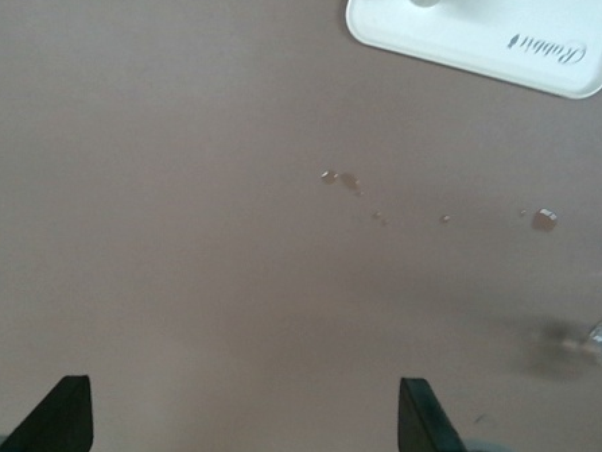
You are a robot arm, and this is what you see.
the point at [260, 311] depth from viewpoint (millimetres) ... 671
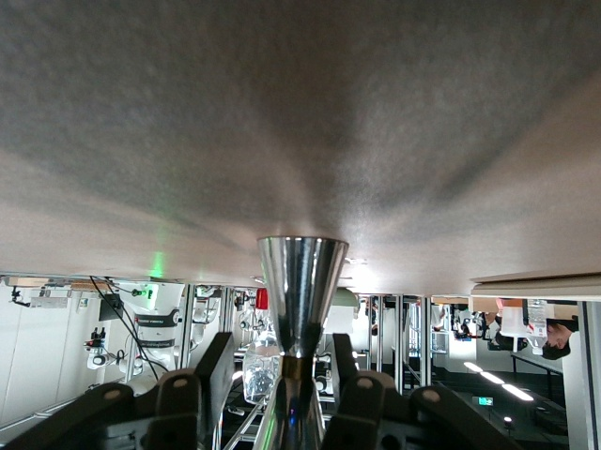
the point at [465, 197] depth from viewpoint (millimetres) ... 81
